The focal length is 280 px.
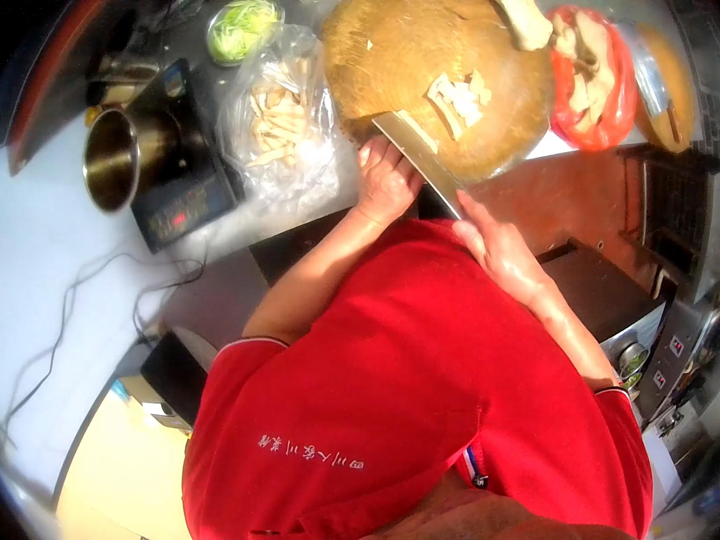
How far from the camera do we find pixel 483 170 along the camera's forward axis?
0.390m

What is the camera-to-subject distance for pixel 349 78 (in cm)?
35.3

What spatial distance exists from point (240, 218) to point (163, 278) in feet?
0.916

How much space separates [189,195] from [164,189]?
0.073 m

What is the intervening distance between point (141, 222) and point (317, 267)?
50.4cm

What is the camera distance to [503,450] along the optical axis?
138mm

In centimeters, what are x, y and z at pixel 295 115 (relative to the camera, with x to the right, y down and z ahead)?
(-11.0, -25.8, 40.5)

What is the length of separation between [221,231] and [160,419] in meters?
0.451

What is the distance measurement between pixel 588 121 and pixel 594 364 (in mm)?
473

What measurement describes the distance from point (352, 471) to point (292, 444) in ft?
0.164

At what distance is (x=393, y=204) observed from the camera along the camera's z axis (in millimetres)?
395

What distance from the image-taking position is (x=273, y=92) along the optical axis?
39.1 cm

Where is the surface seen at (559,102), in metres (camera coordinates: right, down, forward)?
(0.380, -0.333, 0.360)

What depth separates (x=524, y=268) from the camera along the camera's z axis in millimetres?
291

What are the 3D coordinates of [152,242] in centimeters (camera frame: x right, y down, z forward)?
(-51.5, -7.2, 54.5)

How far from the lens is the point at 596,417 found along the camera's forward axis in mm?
147

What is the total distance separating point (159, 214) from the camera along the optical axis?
19.89 inches

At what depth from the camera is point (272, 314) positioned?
0.357 m
